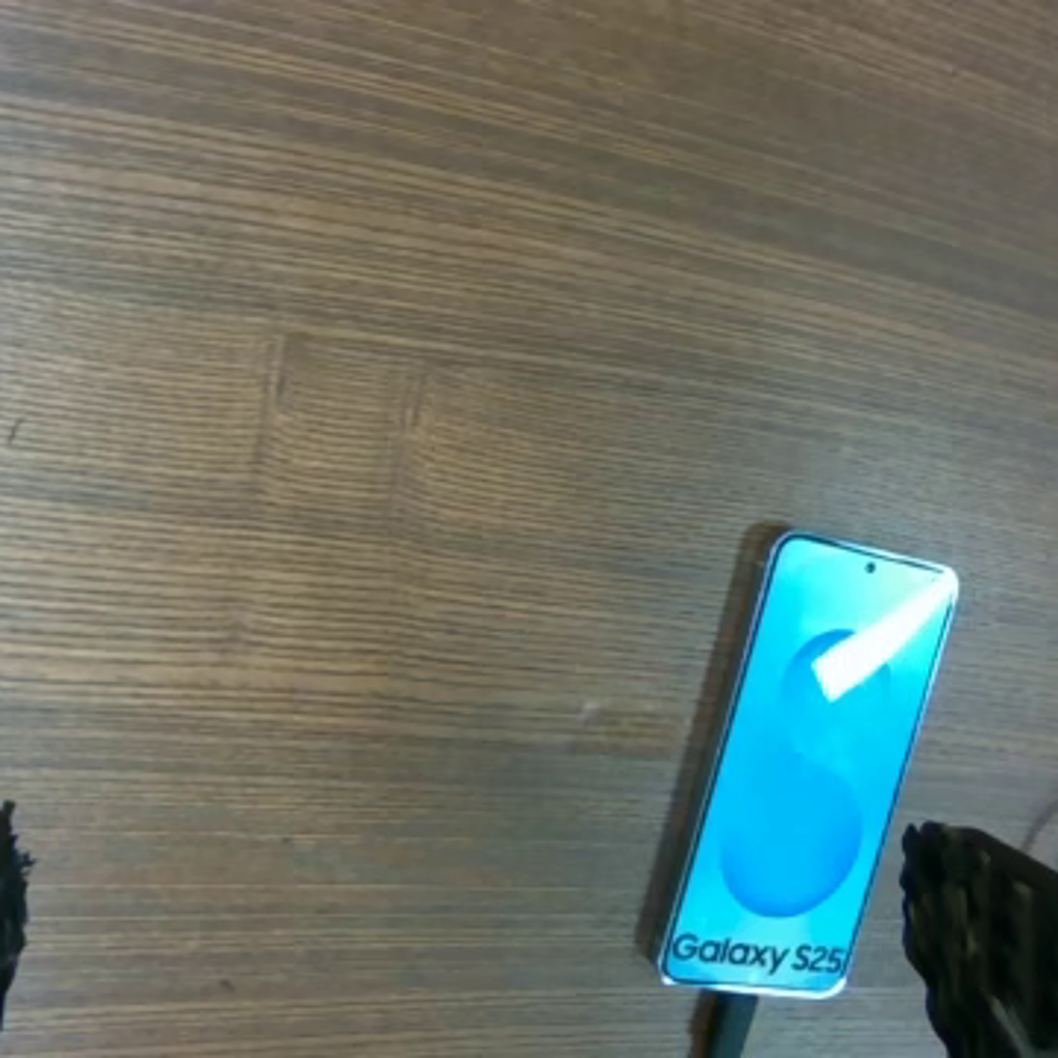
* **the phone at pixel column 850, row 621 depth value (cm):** 29.5
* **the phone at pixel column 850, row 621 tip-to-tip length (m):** 0.146
